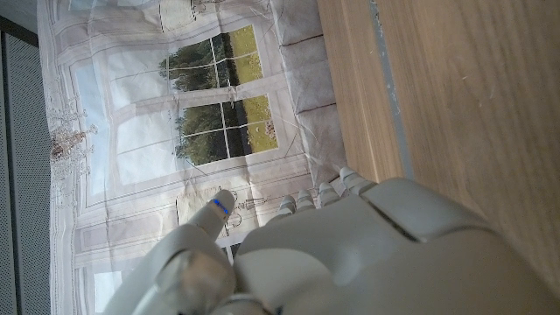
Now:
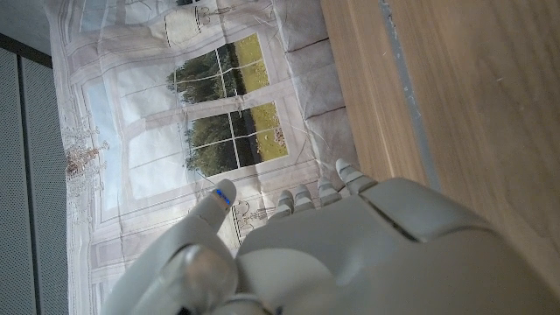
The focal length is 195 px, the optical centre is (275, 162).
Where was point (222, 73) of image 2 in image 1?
[216, 63]
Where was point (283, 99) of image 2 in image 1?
[275, 92]
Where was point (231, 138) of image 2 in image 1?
[222, 128]
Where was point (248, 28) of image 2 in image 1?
[244, 19]
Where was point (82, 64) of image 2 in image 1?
[71, 44]
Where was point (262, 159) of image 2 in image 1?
[252, 151]
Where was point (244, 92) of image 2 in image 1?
[237, 83]
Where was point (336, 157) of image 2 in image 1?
[324, 153]
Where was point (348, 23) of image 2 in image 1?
[341, 20]
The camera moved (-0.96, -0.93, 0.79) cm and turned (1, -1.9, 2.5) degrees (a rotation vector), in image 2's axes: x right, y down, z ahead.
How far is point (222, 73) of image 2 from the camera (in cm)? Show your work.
In image 1: (216, 63)
Lens distortion: small, but non-square pixels can throw off triangulation
Depth by eye: about 54.9 cm
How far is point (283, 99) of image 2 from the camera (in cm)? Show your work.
In image 1: (275, 92)
Lens distortion: small
With the camera's turn undone = (275, 92) rotated by (-1, 1.9, -2.5) degrees = (278, 96)
Parallax in x = 278 - 283 = -5 px, too small to triangulate
Depth by eye: about 51.9 cm
